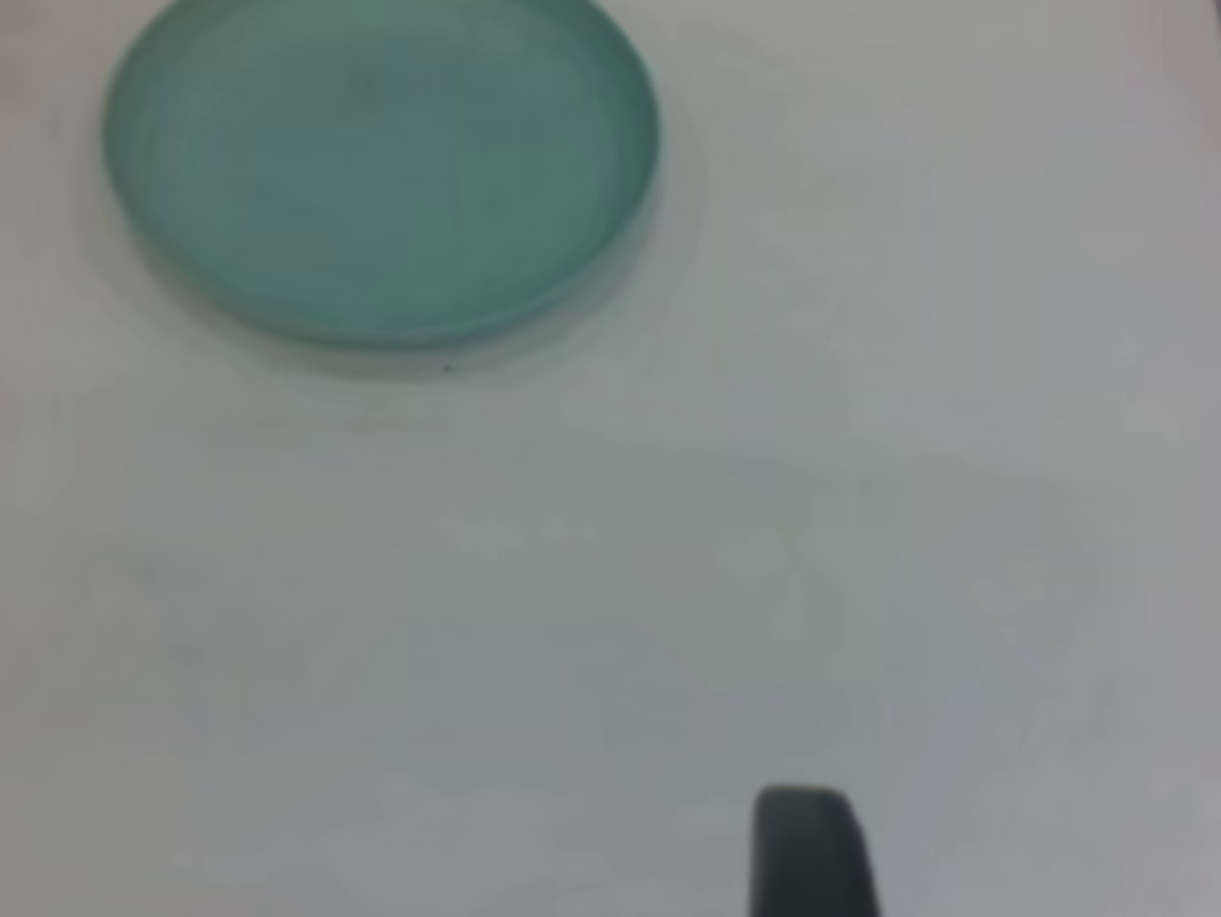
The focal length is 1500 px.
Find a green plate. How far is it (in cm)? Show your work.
Position in the image: (384, 139)
Opposite edges: (105, 142), (656, 142)
Size in the image = 656 - 105 = 551 px
True size: about 20.5 cm
Distance from the camera = focal length * true size / size in the image = 1500 * 20.5 / 551 = 55.8 cm
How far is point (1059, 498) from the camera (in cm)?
51.2
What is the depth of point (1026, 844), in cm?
44.9
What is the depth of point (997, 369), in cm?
53.9
